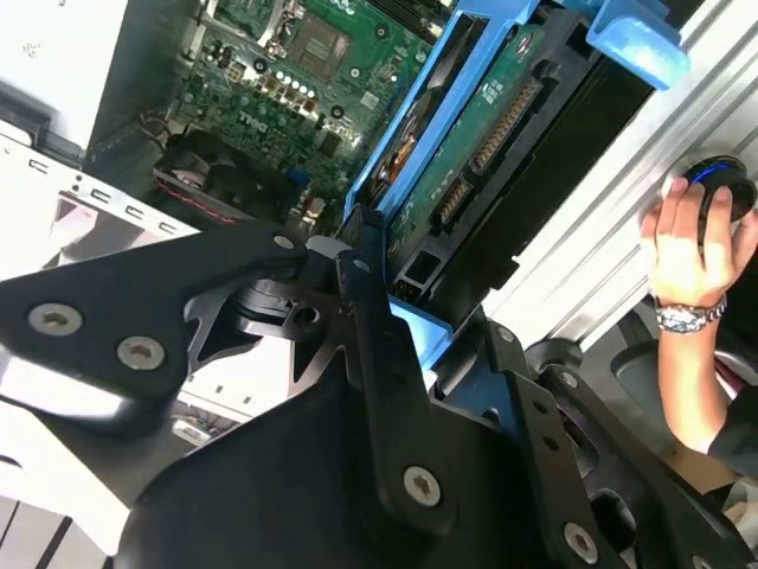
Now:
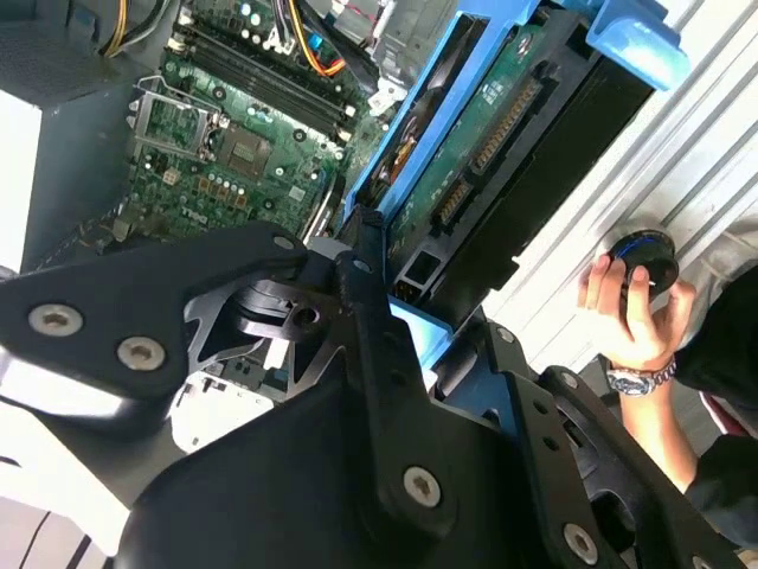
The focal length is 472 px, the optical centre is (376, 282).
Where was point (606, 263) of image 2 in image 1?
[684, 186]
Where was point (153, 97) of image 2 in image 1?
out of view
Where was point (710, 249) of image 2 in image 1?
hidden
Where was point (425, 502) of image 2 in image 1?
on the gripper
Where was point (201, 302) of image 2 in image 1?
on the gripper
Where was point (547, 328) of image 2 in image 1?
[603, 264]
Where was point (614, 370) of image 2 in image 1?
[664, 308]
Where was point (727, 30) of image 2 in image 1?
out of view
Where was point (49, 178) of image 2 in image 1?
[131, 34]
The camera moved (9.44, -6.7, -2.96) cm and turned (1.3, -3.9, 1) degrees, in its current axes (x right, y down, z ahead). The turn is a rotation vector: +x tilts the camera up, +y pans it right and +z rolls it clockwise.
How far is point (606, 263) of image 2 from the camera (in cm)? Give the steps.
Match in image 1: (684, 186)
Lens distortion: small
Corrected for the turn = (684, 186) rotated by (-1.3, 3.9, -1) degrees = (729, 187)
Disparity in x = 729 - 606 = 123 px
Pixels from centre = 729 - 376 = 353 px
Depth = (focal length * move right - pixels from centre * move ahead) / disparity = (472 * 9.44 - 353 * (-2.96)) / 123 = (4455.68 - (-1044.88)) / 123 = 5500.56 / 123 = 44.7 cm
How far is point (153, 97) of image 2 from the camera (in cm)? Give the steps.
Match in image 1: out of view, so can't triangulate
Depth by eye: about 38.2 cm
